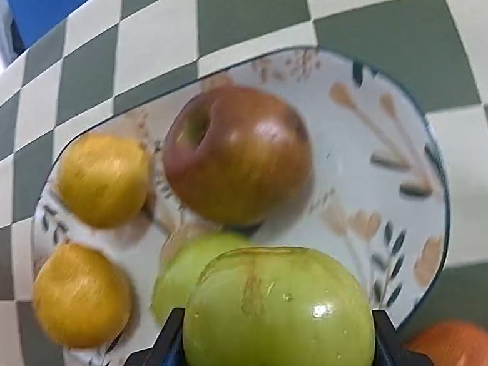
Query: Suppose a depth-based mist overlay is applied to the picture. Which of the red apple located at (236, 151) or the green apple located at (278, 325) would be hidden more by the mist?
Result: the red apple
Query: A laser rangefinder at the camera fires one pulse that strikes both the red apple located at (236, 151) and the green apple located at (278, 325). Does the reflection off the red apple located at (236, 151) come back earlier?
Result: no
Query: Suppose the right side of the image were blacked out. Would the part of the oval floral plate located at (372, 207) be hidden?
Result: yes
